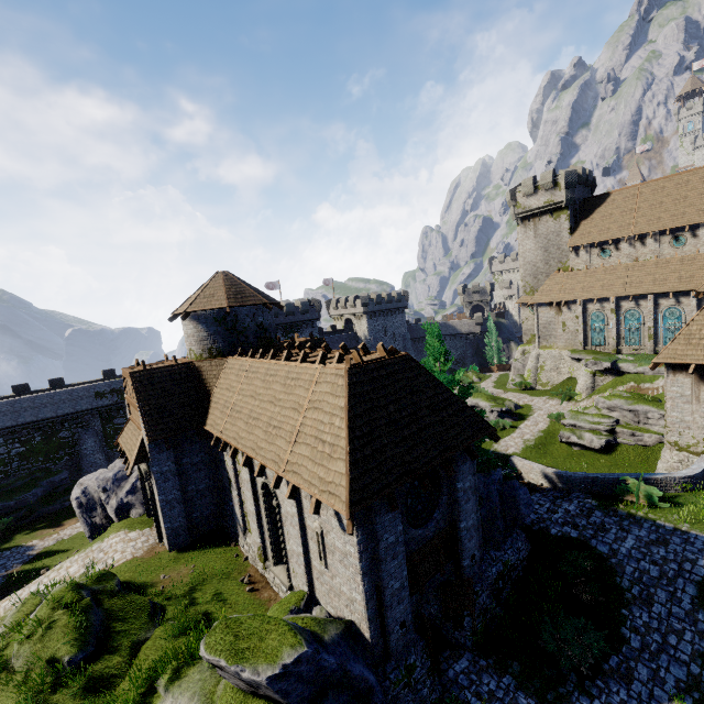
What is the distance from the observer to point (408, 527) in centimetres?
1109

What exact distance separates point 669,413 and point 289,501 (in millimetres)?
22279

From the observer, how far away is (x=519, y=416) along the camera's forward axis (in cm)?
3422

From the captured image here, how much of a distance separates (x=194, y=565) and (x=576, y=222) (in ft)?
160

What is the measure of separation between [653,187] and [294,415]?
45614 millimetres

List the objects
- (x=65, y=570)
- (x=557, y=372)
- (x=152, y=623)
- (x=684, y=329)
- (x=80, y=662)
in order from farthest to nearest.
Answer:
(x=557, y=372), (x=684, y=329), (x=65, y=570), (x=152, y=623), (x=80, y=662)

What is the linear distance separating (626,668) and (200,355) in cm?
2205

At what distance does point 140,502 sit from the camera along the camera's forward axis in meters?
22.3

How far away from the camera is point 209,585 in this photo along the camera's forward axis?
15055 mm

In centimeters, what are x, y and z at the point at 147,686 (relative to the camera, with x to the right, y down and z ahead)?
(-604, 991, 1041)

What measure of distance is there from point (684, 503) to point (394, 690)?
15.9 meters

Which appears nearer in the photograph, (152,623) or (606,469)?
(152,623)

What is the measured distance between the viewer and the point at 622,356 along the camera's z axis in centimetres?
3425

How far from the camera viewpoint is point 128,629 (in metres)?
12.5

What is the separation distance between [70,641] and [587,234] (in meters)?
51.0

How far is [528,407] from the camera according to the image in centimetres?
3594

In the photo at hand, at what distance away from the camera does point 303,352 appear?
13922mm

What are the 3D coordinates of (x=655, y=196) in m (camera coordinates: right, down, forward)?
(31.18, -16.02, 36.22)

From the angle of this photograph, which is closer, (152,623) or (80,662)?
(80,662)

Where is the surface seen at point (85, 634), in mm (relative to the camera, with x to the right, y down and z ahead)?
(-8987, 9506, 11859)

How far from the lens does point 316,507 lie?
10.0 meters

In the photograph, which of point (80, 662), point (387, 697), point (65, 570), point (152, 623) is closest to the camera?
point (387, 697)

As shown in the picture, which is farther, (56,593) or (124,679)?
(56,593)
